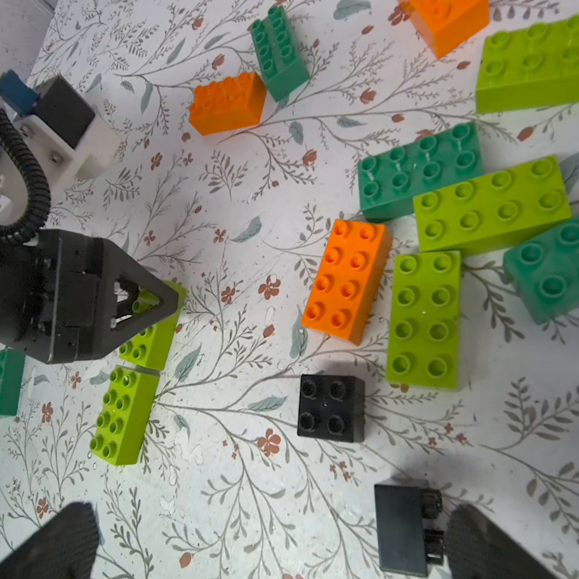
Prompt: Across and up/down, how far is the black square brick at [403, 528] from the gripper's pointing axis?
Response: The alignment correction needed for the black square brick at [403, 528] in the end effector's frame is 0.054 m to the right and 0.053 m down.

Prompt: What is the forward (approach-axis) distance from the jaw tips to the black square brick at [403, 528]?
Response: The black square brick at [403, 528] is 0.038 m ahead.

